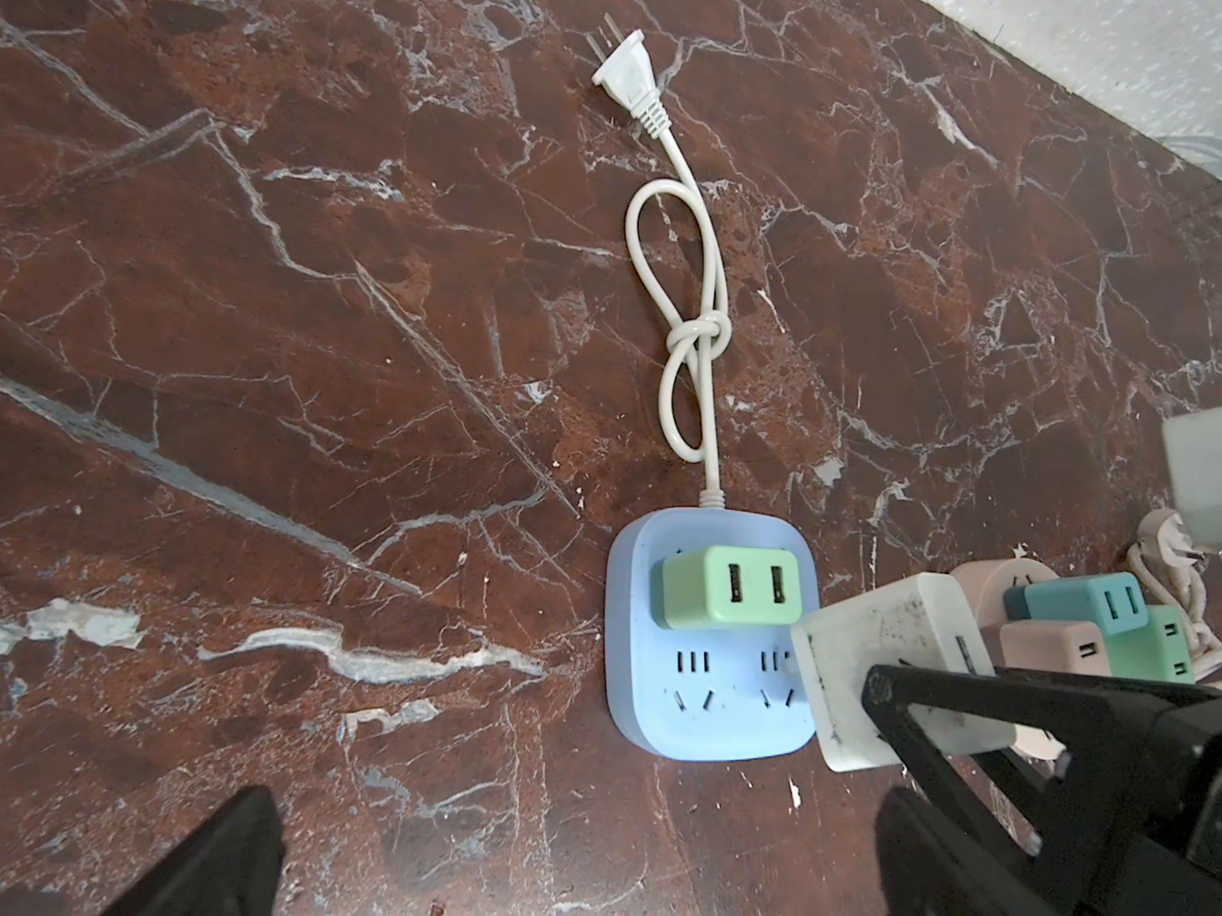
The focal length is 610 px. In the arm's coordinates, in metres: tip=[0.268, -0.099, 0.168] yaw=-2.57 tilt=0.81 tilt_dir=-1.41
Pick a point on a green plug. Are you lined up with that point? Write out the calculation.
Green plug: pixel (726, 587)
Spot straight below the gripper: (417, 723)
Offset right in the picture ≈ 0.091 m
Offset up in the picture ≈ 0.045 m
Picture right, in the arm's axes = (cos(yaw), sin(yaw)) = (cos(-2.57), sin(-2.57)) = (-0.841, -0.541)
Picture up, in the arm's axes = (-sin(yaw), cos(yaw)) = (0.541, -0.841)
Move = offset right × picture right + offset up × picture up = 0.091 × (-0.841, -0.541) + 0.045 × (0.541, -0.841) = (-0.052, -0.087) m
Target = tip + move = (0.268, -0.099) + (-0.052, -0.087) = (0.216, -0.186) m
Distance to move = √((-0.052)² + (-0.087)²) = 0.101 m
Lined up (within 0.02 m)? 0.101 ≥ 0.02, so no
